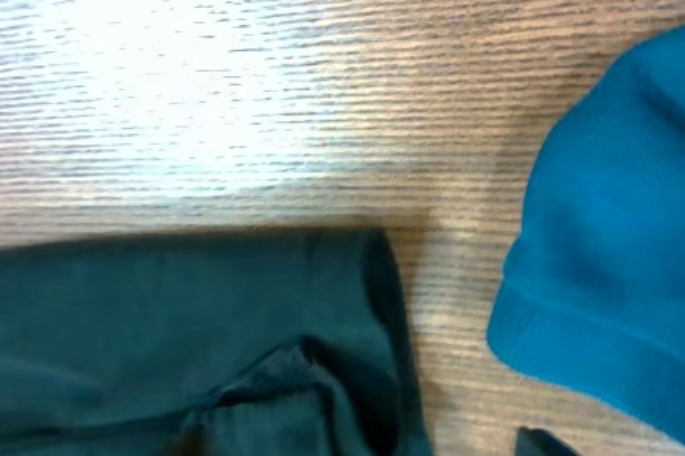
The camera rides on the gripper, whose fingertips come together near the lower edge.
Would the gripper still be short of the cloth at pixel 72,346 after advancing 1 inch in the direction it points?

Yes

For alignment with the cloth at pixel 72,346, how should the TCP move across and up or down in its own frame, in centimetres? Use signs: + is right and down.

-10.7, 2.9

